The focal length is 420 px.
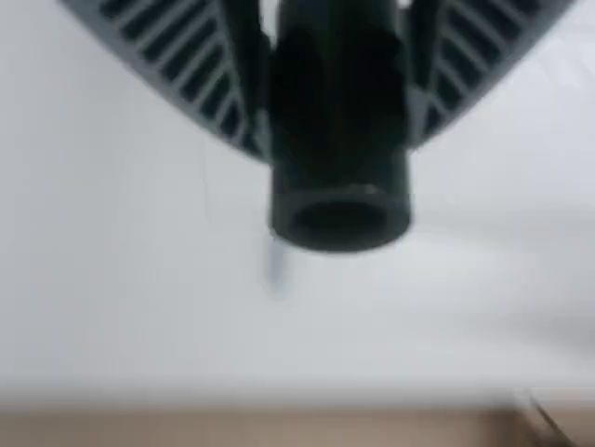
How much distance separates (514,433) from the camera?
27.4 cm

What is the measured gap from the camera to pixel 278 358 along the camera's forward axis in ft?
0.974

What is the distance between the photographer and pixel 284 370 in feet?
0.970

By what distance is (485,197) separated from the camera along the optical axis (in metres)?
0.293

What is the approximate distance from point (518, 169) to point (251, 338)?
222 millimetres

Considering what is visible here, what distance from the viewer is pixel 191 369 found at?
0.303 metres

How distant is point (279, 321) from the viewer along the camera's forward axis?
300mm

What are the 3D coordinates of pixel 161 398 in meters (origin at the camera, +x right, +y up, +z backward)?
(-0.105, -0.125, -0.303)

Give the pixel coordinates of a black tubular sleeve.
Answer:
[340,200]

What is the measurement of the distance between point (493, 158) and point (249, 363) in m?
0.224

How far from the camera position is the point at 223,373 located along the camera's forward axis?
0.300 m

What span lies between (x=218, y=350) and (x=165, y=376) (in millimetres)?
43

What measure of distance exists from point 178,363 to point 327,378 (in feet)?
0.357

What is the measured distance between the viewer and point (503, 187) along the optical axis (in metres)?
0.292

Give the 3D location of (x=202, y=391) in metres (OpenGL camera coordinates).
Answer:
(-0.075, -0.120, -0.300)
